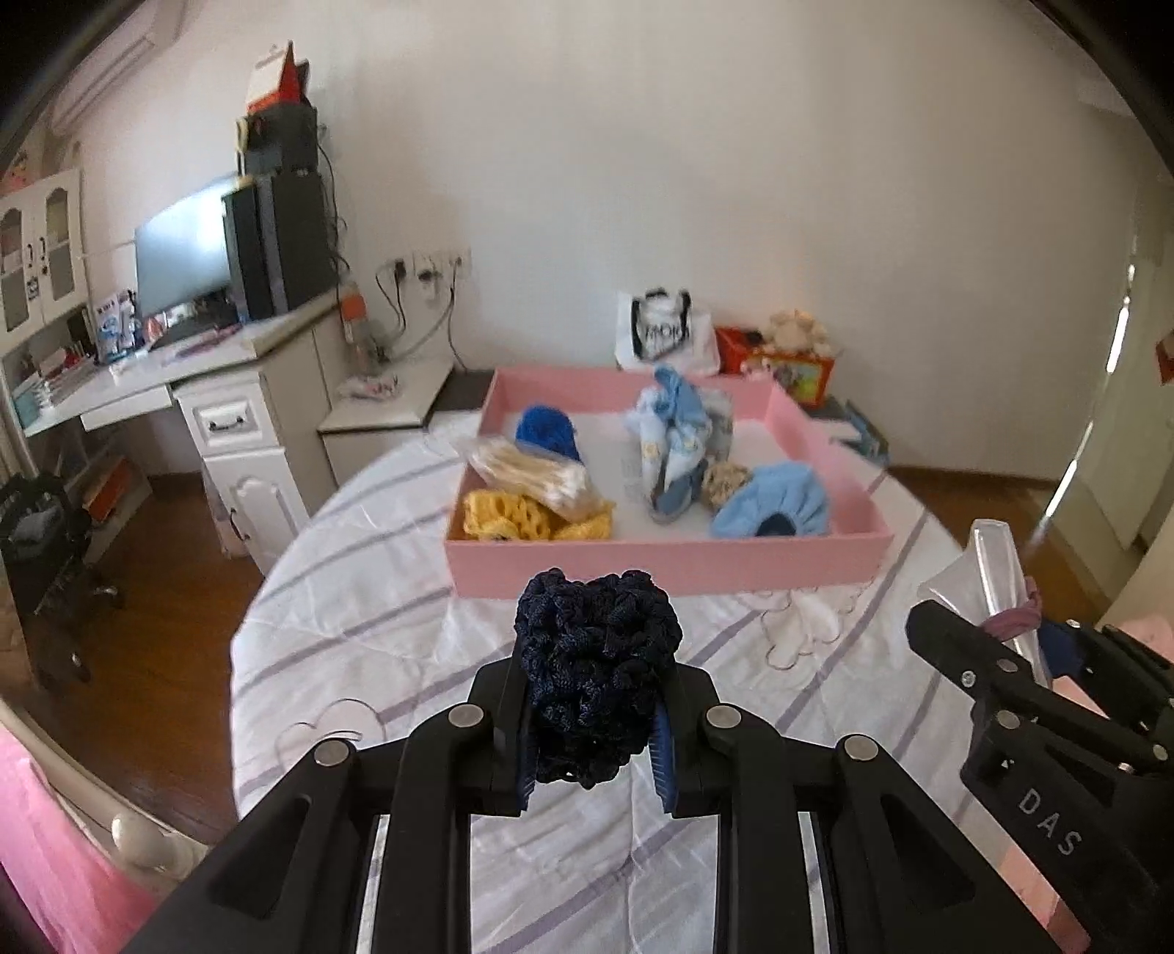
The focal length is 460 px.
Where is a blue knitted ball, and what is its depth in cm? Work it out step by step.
Location: (547, 432)
Opposite edges: (519, 421), (575, 437)
Size in the image = sqrt((575 - 519)^2 + (437 - 421)^2) = 58 px
Actual size: about 4.8 cm
Distance from the camera = focal length * actual size / size in the image = 460 * 4.8 / 58 = 38.1 cm
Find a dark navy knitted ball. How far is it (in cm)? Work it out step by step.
Location: (595, 661)
Opposite edges: (528, 678), (663, 680)
Size in the image = sqrt((663 - 528)^2 + (680 - 678)^2) = 135 px
Actual size: about 2.7 cm
Distance from the camera = focal length * actual size / size in the image = 460 * 2.7 / 135 = 9.2 cm
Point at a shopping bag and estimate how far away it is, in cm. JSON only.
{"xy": [665, 329], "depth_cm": 122.7}
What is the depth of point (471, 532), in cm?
27.0
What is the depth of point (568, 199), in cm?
109.5
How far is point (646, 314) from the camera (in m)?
1.226
